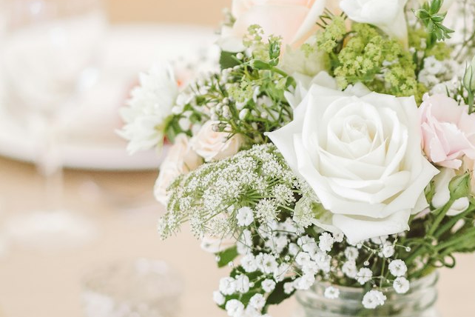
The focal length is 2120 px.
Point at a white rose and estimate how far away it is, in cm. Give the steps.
Position in the image: (359, 159)
Opposite edges: (306, 95), (408, 221)
Apparent size = √((408 - 306)² + (221 - 95)²) = 162 px
Actual size ≈ 8.2 cm
Depth = focal length × actual size / apparent size = 2120 × 8.2 / 162 = 107.3 cm
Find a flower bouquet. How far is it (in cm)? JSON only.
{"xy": [379, 190], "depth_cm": 106.6}
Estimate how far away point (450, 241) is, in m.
1.133
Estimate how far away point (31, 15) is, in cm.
155.7
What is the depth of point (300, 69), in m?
1.127
